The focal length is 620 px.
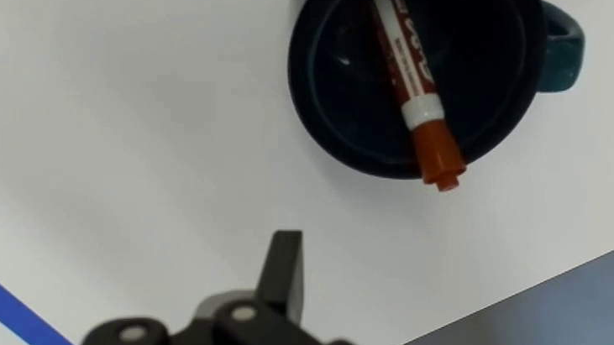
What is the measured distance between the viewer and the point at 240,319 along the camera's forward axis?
0.113m

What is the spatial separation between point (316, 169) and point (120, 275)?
145 millimetres

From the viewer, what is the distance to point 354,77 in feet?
0.952

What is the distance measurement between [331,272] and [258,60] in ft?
0.505

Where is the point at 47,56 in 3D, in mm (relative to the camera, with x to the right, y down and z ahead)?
(-131, -59, 324)

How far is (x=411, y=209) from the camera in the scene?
15.06 inches

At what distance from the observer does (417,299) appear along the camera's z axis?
42.4 centimetres

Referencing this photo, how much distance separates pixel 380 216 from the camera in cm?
38.5

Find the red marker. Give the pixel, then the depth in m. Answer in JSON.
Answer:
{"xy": [406, 60], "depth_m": 0.257}

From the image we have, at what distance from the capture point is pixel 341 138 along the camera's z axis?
25.4 cm

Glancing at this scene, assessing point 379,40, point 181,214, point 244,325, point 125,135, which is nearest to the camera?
point 244,325

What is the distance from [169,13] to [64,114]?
0.083m

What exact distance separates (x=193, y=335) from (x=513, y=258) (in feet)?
1.099

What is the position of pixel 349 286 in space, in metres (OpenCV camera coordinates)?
(0.029, 0.077, 0.414)

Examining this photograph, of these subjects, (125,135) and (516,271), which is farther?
(516,271)

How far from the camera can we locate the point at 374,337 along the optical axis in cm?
44.2

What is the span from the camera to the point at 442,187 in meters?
0.247

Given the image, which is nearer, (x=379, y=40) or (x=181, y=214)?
(x=379, y=40)
